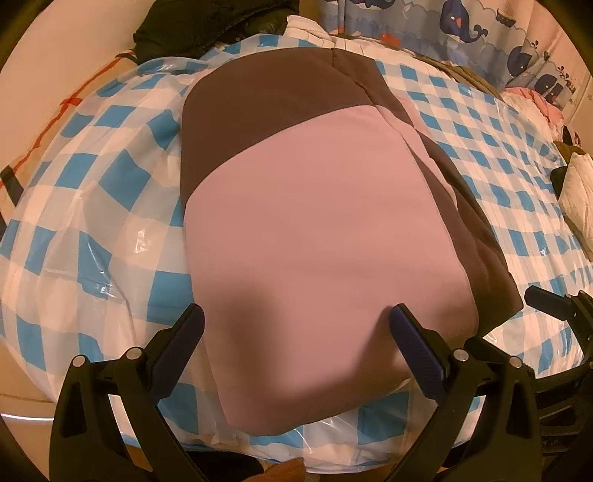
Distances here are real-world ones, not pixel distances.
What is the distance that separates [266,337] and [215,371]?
0.055 metres

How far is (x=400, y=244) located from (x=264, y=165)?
0.114 meters

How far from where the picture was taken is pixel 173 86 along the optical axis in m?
0.310

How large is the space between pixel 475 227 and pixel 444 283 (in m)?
0.089

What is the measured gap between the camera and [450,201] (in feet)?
0.498

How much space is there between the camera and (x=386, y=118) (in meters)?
0.168

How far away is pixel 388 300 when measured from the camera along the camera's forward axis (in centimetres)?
12.8

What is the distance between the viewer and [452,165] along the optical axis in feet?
0.648

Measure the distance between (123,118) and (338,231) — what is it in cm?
37.3

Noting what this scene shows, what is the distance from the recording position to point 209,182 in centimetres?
18.4

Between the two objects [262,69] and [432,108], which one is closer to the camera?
[262,69]

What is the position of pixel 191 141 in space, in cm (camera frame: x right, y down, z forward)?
(-12.0, -11.7, 22.8)

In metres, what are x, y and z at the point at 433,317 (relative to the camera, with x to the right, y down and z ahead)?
(0.088, 0.049, 0.120)

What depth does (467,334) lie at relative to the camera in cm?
11.2

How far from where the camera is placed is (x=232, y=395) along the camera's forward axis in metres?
0.135

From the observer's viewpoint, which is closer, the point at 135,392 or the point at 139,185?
the point at 135,392

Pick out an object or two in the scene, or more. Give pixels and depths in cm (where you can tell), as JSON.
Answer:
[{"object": "blue-and-white checked bed cover", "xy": [111, 178], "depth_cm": 20.3}, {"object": "black garment", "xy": [208, 26]}, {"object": "whale-print cloth", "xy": [463, 26]}]

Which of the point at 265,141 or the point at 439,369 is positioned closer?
the point at 439,369
